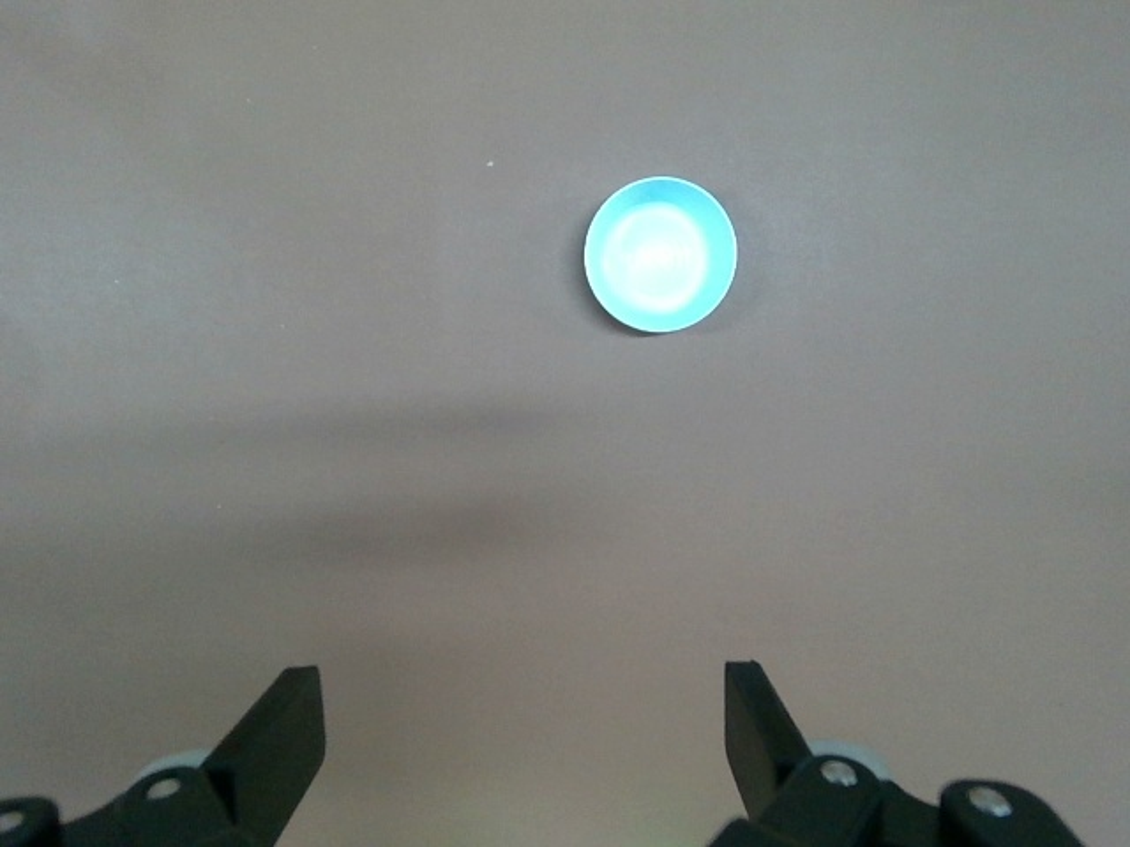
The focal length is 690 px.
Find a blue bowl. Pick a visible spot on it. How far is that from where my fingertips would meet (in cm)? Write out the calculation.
Where the fingertips would meet: at (524, 674), depth: about 16.4 cm
Blue bowl: at (661, 246), depth: about 57.3 cm
Ahead = object depth - fingertip depth = 57.3 - 16.4 = 40.9 cm
Right of the fingertips: about 8.8 cm
Down from the fingertips: about -21.1 cm
Total distance = sqrt(ahead^2 + right^2 + down^2) = sqrt(40.9^2 + 8.8^2 + (-21.1)^2) = 46.9 cm
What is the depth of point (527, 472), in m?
0.61
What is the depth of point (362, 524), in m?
0.62
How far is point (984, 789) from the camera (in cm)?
9.6
